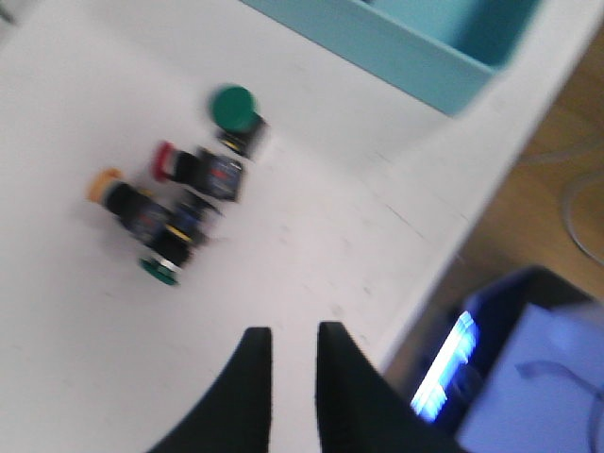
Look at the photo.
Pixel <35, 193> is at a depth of 44 cm.
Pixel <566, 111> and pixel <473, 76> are 80 cm apart.
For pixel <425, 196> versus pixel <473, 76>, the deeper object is pixel <425, 196>.
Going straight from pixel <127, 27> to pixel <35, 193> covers 19 cm.
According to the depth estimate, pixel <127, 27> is 47 cm from the camera.
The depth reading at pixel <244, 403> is 8 cm.
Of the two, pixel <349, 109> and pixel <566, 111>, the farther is pixel <566, 111>.
